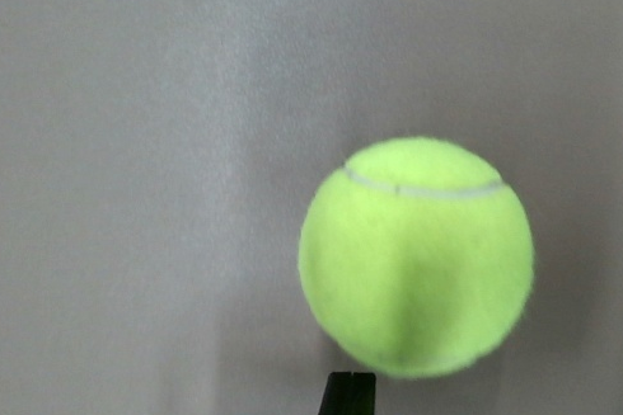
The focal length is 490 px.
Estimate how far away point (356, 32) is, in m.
0.171
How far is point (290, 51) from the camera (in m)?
0.170
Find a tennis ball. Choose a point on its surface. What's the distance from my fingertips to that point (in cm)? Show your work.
Where the fingertips would meet: pixel (350, 400), depth ≈ 16.4 cm
Tennis ball: pixel (416, 244), depth ≈ 13.2 cm
Forward = object depth - fingertip depth = 13.2 - 16.4 = -3.2 cm
Right of the fingertips ≈ 2.0 cm
Down from the fingertips ≈ -5.4 cm
Straight-line distance = sqrt(forward^2 + right^2 + down^2) = sqrt((-3.2)^2 + 2.0^2 + (-5.4)^2) = 6.6 cm
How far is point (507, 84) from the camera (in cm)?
17.6
